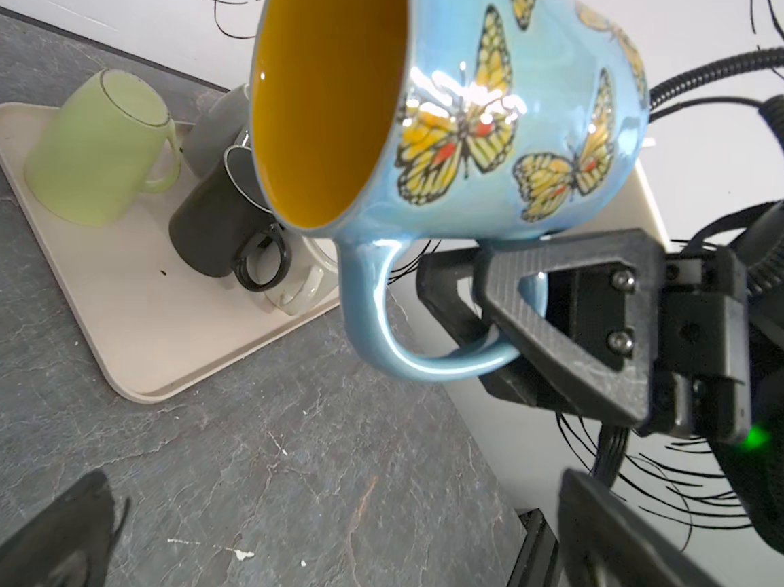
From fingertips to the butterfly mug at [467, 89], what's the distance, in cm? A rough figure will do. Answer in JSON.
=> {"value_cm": 9}
